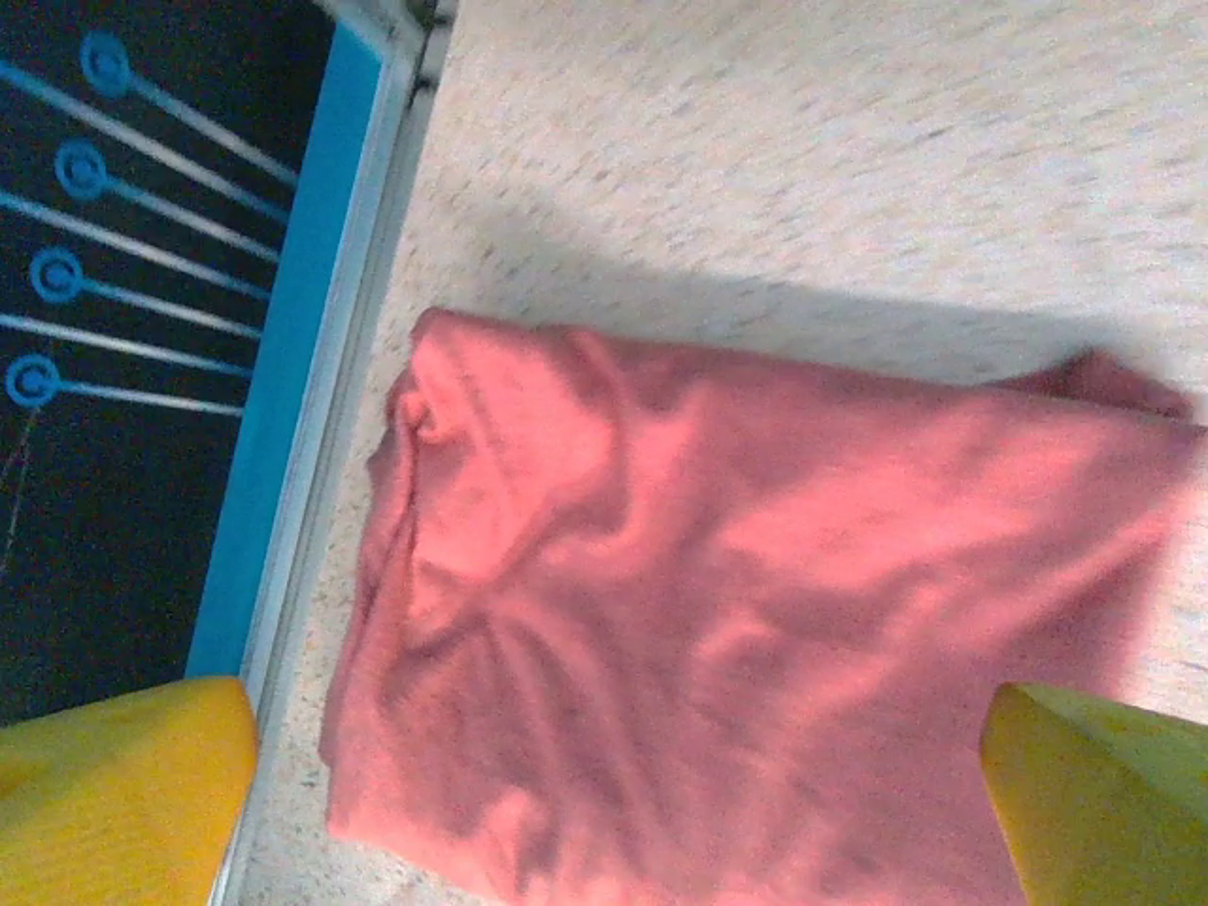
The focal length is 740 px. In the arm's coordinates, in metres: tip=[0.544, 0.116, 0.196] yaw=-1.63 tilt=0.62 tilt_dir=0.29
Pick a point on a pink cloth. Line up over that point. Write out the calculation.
Pink cloth: at (699, 604)
Spot straight below the gripper: (726, 610)
Error right in the image: about -0.008 m
Error up in the image: about 0.002 m
Image right, in the arm's axes = (cos(yaw), sin(yaw)) = (cos(-1.63), sin(-1.63)) = (-0.059, -0.998)
Image up, in the arm's axes = (-sin(yaw), cos(yaw)) = (0.998, -0.059)
Move = error right * image right + error up * image up = -0.008 * (-0.059, -0.998) + 0.002 * (0.998, -0.059) = (0.002, 0.008) m
New position = tip + move = (0.544, 0.116) + (0.002, 0.008) = (0.546, 0.124) m
Distance to move = sqrt(0.002^2 + 0.008^2) = 0.008 m
Already lined up (within 0.02 m)? 0.008 < 0.02, so yes
